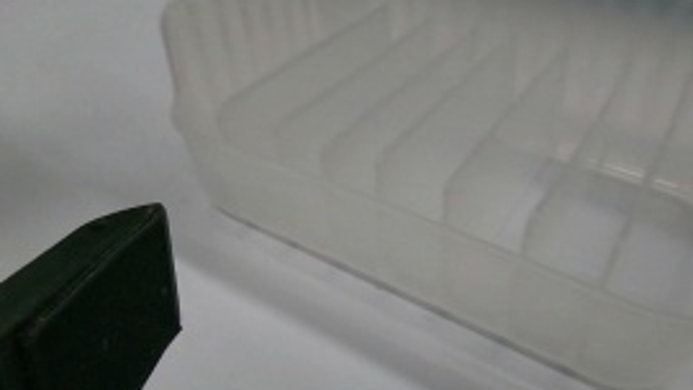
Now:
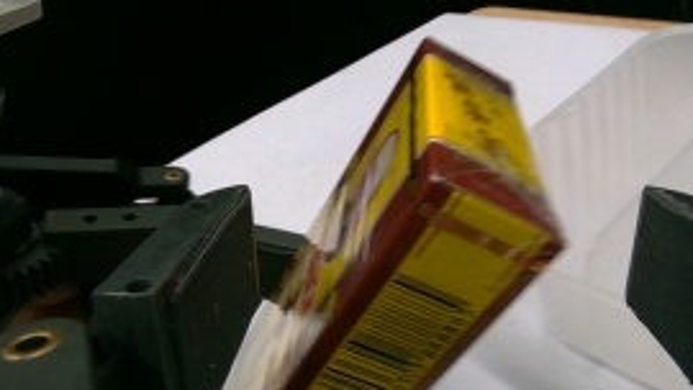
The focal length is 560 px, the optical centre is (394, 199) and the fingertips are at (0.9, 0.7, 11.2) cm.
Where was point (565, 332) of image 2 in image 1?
[223, 199]
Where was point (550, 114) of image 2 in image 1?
out of view
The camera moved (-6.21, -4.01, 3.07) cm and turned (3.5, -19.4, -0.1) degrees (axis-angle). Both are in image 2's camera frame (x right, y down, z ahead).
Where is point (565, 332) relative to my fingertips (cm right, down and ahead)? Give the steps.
In image 1: (223, 199)
Lens distortion: small
Corrected for the turn = (223, 199) rotated by (-3.5, 19.4, 0.1) degrees = (418, 233)
Shift in x = 418 - 565 = -147 px
Pixels from centre = 418 - 394 = 24 px
Depth = (focal length * move right - pixels from centre * move ahead) / shift = (560 * (-6.21) - 24 * 3.07) / (-147) = (-3477.6 - 73.68) / (-147) = -3551.28 / (-147) = 24.2 cm
Right of the camera = (x - centre x) * depth / focal length = (565 - 394) * 24.2 / 560 = 7.4 cm
Down from the camera = (y - centre y) * depth / focal length = (332 - 199) * 24.2 / 560 = 5.7 cm
From the fingertips = (right, down, depth) - fingertips = (7.4, 5.7, 24.2) - (0.9, 0.7, 11.2) = (6.5, 5.0, 13.0) cm
Is that point where the fingertips would close? no
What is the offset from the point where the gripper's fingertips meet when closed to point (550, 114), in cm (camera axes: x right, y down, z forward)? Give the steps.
In image 1: out of view, so can't triangulate
Depth by eye ≈ 22.9 cm
Right of the camera = (x - centre x) * depth / focal length = (550 - 394) * 22.9 / 560 = 6.4 cm
Down from the camera = (y - centre y) * depth / focal length = (114 - 199) * 22.9 / 560 = -3.5 cm
From the fingertips = (right, down, depth) - fingertips = (6.4, -3.5, 22.9) - (0.9, 0.7, 11.2) = (5.5, -4.2, 11.7) cm
Is that point where the fingertips would close? no
